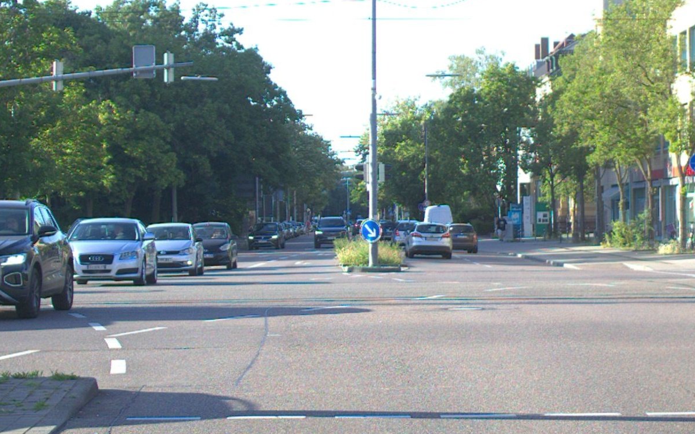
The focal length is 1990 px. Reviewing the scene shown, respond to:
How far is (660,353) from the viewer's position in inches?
715

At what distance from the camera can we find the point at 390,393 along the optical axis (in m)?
15.0

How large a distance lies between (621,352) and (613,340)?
1318 millimetres

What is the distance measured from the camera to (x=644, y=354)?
1813cm

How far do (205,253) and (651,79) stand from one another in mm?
29196

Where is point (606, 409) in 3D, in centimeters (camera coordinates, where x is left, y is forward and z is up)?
(-178, 1367, -132)

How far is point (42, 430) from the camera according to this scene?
12.7 m

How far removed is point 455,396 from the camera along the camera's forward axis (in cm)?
1476

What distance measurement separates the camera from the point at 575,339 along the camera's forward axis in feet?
64.9

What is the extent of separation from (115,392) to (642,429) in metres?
4.52

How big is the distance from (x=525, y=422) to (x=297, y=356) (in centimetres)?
570

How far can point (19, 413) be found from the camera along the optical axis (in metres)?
13.6

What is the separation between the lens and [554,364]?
1720cm

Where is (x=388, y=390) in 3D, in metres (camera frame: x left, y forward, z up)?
(-0.32, 15.30, -1.33)

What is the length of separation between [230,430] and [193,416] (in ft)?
2.34

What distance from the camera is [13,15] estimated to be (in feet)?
256

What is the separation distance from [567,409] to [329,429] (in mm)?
2001

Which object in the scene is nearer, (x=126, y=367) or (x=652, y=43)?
(x=126, y=367)

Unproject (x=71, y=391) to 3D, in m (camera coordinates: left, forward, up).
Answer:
(2.01, 14.54, -1.26)

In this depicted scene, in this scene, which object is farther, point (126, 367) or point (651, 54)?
point (651, 54)
